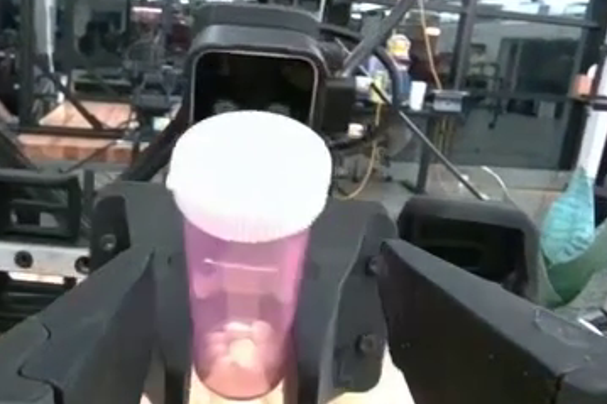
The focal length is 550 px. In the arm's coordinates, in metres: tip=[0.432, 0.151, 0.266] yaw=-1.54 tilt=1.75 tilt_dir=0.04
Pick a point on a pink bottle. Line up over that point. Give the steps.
Pink bottle: at (251, 164)
Spot straight below the gripper: (274, 321)
Offset right in the picture: about -0.009 m
Offset up in the picture: about -0.019 m, ignoring height (the point only appears above the landing spot because of the viewpoint)
Picture right, in the arm's axes = (cos(yaw), sin(yaw)) = (cos(-1.54), sin(-1.54)) = (0.031, -1.000)
Picture up, in the arm's axes = (-sin(yaw), cos(yaw)) = (1.000, 0.031)
Move = offset right * picture right + offset up * picture up = -0.009 * (0.031, -1.000) + (-0.019) * (1.000, 0.031) = (-0.019, 0.008) m
Goal = tip + move = (0.432, 0.151) + (-0.019, 0.008) = (0.413, 0.159) m
Length of the move = sqrt((-0.019)^2 + 0.008^2) = 0.021 m
Lined up before moving (within 0.02 m)? 0.021 >= 0.02, so no
